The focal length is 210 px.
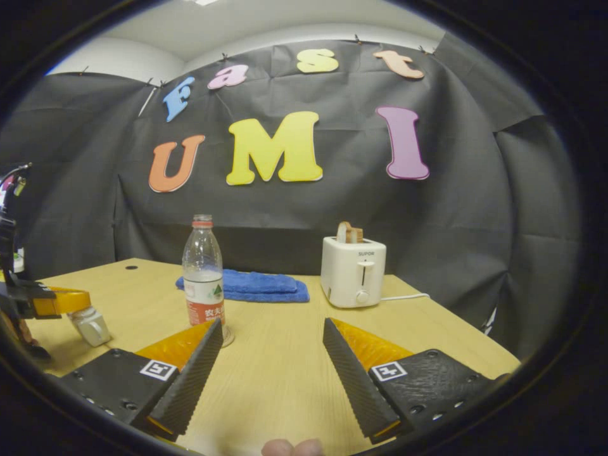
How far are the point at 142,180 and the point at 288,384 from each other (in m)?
1.15

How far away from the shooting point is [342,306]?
44.0 cm

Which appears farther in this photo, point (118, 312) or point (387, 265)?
point (387, 265)

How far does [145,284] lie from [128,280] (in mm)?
90

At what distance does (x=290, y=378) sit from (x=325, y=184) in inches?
23.61

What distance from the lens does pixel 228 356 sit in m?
0.23

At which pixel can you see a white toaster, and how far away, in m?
[354,270], 0.425 m

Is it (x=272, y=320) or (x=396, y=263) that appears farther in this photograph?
(x=396, y=263)

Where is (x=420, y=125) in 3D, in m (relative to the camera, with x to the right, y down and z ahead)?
(0.437, -0.415, 0.556)

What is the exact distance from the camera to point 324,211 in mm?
653

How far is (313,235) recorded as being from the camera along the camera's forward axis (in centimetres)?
66.6

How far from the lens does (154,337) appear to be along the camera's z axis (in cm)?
22.6

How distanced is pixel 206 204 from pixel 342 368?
768 mm

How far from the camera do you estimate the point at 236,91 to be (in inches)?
28.48

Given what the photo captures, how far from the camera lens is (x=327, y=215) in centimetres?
65.4

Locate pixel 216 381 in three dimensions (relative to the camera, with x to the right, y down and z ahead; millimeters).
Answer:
(-104, 227, 170)

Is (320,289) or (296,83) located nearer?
(320,289)

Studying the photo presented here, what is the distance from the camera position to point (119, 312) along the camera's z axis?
0.27m
